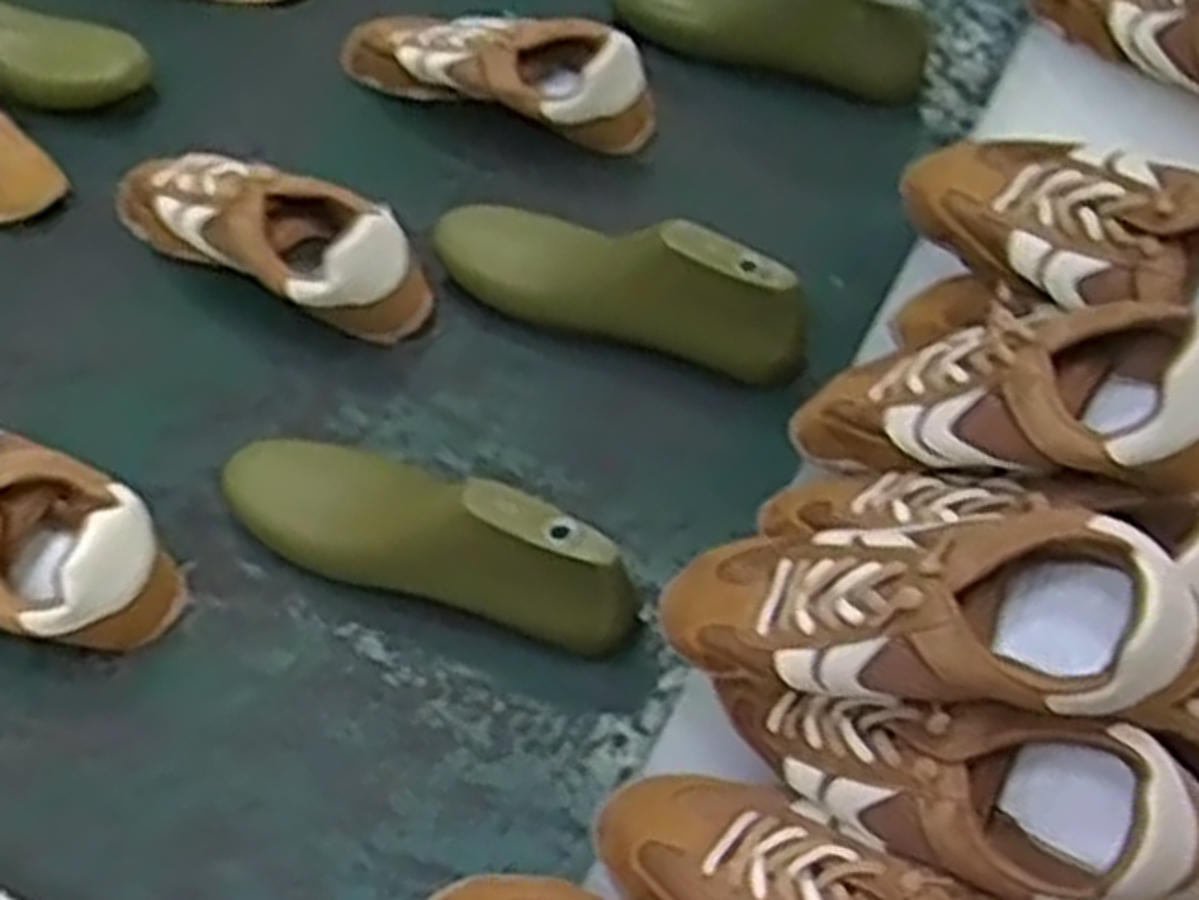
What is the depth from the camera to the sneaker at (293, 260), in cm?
90.6
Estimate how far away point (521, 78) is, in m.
0.965
